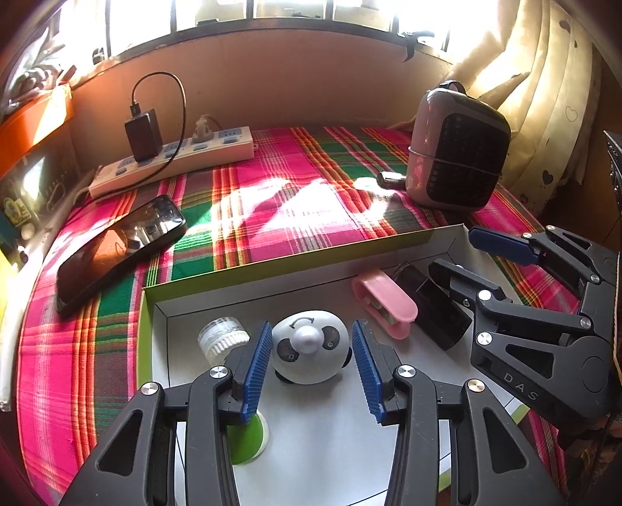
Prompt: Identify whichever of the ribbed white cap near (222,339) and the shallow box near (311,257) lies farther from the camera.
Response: Farther: the shallow box

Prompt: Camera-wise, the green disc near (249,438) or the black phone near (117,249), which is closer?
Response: The green disc is nearer the lens.

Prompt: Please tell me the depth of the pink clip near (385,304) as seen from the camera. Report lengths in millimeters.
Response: Roughly 134mm from the viewpoint.

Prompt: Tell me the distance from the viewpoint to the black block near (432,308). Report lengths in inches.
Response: Looks like 5.4in.

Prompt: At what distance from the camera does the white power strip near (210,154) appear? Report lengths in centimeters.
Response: I'd say 26.5cm.

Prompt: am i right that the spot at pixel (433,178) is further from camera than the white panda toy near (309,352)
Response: Yes.

